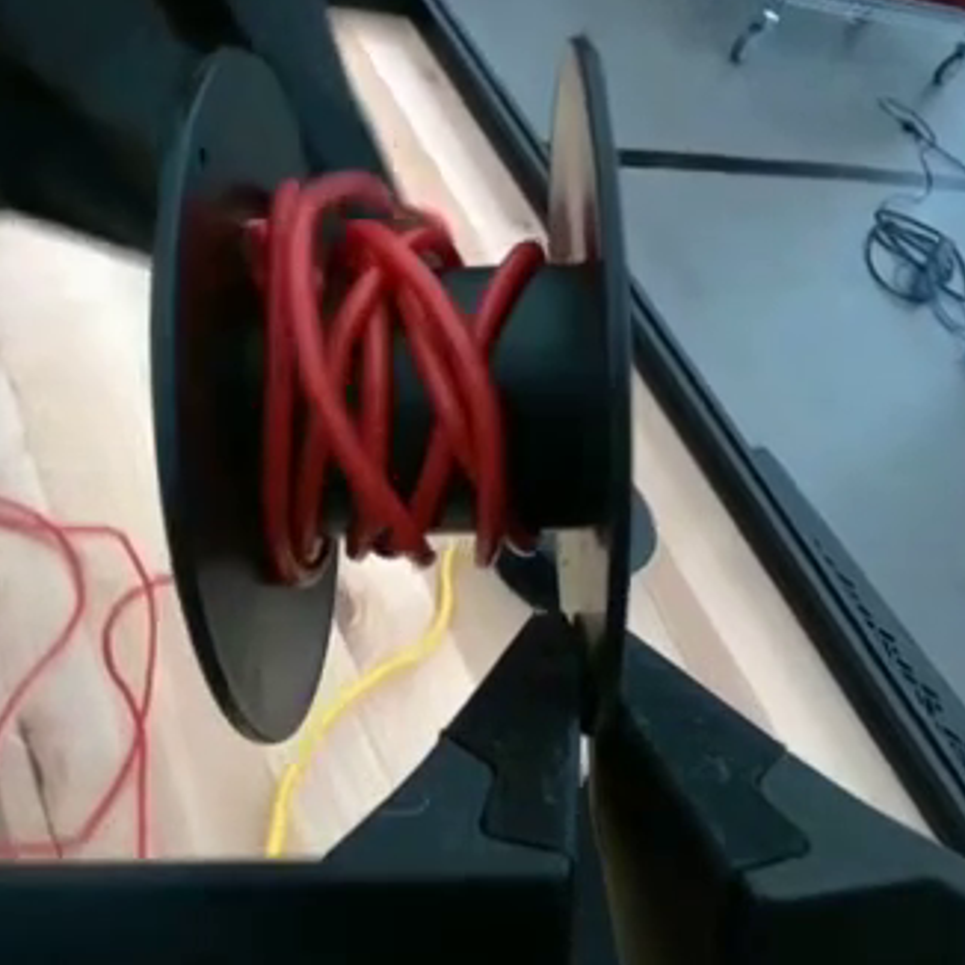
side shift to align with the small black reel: left by 0.3cm
